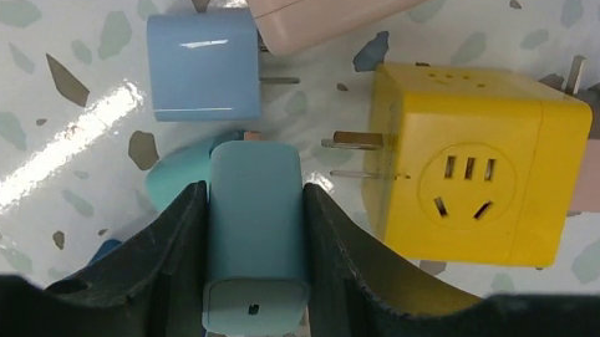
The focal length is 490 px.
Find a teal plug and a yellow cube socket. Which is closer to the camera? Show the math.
Teal plug: pixel (258, 280), depth ~ 11.9 cm
Yellow cube socket: pixel (471, 174), depth ~ 15.6 cm
Depths: 11.9 < 15.6
Answer: teal plug
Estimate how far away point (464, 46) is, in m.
0.201
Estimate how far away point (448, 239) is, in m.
0.163
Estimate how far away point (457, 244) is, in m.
0.163
